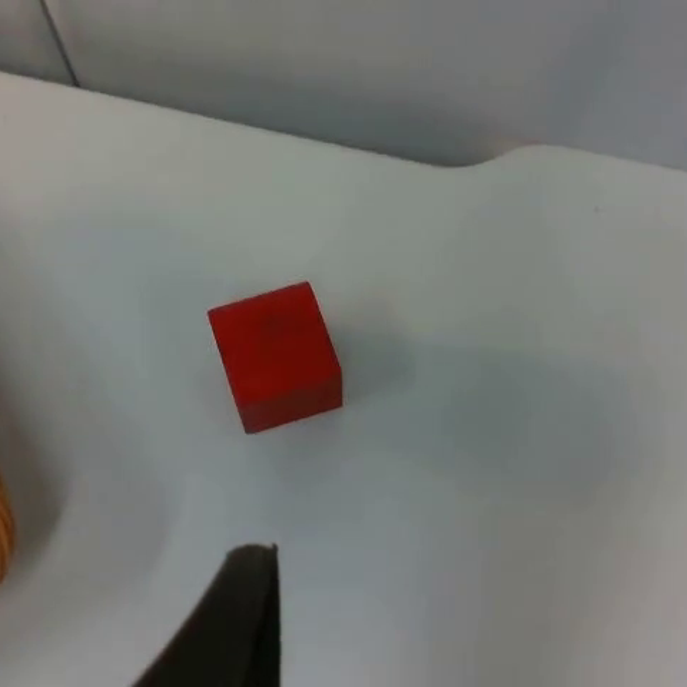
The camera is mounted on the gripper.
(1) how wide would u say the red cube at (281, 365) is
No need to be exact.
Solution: A gripper closing on the red cube at (281, 365) needs an opening of about 47mm.
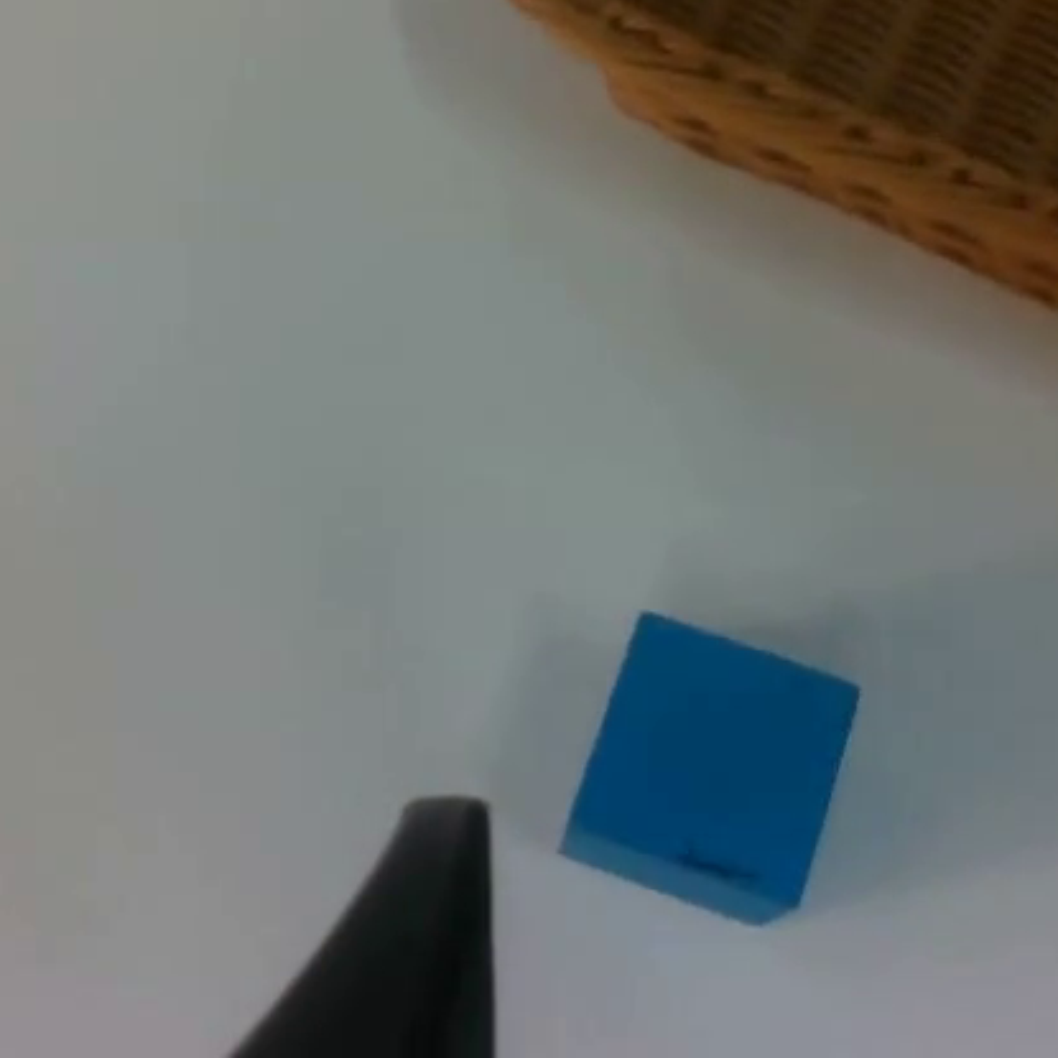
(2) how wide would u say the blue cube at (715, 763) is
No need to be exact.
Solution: A gripper closing on the blue cube at (715, 763) needs an opening of about 48mm.
